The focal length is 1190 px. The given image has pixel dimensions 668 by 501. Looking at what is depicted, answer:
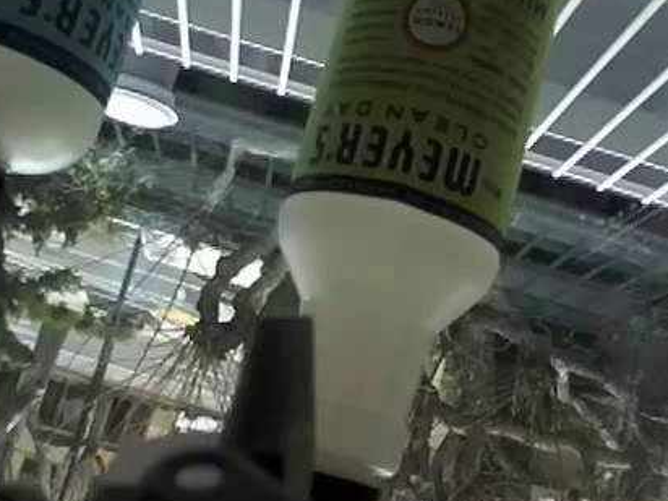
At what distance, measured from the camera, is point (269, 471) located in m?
0.127

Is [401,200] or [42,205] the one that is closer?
[401,200]

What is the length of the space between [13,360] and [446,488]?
9.59 inches

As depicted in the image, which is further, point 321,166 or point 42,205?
point 42,205

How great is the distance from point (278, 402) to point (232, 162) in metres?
0.547

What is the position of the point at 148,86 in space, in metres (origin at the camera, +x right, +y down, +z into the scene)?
(-0.103, -0.092, 0.671)

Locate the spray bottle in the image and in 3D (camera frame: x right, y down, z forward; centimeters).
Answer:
[427, 51], at (2.7, -5.7, 33.9)

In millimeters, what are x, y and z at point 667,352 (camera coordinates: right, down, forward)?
(192, 59, 676)

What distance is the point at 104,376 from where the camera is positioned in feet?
2.136

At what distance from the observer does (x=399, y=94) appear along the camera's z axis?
337 mm

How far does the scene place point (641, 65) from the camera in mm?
520

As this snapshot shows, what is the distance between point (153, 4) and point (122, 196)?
14.3cm

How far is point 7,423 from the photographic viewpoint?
2.104 ft

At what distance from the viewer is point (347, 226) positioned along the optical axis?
13.17 inches

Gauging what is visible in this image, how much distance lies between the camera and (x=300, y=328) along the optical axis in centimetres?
15.2

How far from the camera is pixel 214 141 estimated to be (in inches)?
26.59

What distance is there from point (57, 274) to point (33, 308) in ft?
0.073

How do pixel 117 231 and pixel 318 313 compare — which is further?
pixel 117 231
